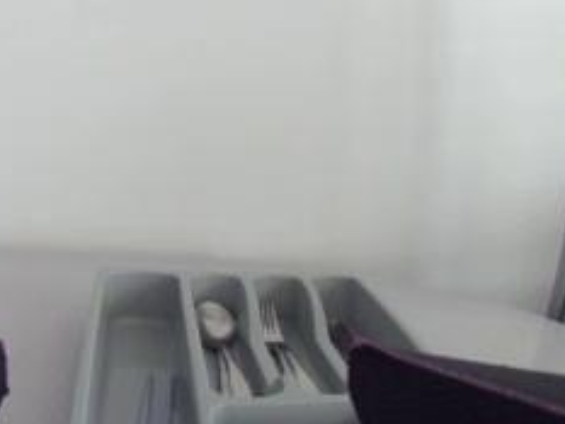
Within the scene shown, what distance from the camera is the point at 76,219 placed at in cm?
77.1

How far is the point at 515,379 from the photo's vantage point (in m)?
0.068

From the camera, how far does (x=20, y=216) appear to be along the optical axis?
753 mm

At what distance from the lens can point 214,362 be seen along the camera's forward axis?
0.495 meters

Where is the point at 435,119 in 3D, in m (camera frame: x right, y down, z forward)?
(0.244, -0.143, 0.843)

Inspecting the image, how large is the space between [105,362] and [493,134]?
70.8 centimetres

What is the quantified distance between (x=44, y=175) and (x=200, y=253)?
25.9cm

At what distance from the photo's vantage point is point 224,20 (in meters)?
0.750

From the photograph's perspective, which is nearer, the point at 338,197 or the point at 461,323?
the point at 461,323

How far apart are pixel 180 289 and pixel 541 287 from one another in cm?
73.9

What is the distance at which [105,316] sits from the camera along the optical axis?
50.8cm

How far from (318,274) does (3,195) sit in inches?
18.94

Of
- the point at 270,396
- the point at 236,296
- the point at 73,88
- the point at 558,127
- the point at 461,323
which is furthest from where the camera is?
the point at 558,127

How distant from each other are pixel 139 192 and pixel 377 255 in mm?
384

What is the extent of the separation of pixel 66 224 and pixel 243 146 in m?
0.286

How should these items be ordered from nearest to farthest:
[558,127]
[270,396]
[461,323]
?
[270,396] → [461,323] → [558,127]

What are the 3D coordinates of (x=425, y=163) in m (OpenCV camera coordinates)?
(0.229, -0.076, 0.856)

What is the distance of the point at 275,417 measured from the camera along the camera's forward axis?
360 millimetres

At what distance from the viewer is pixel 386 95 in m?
0.820

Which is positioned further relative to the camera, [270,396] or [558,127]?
[558,127]

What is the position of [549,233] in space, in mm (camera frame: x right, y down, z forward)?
(496, 39, 936)

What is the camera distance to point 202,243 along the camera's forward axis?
2.678 feet
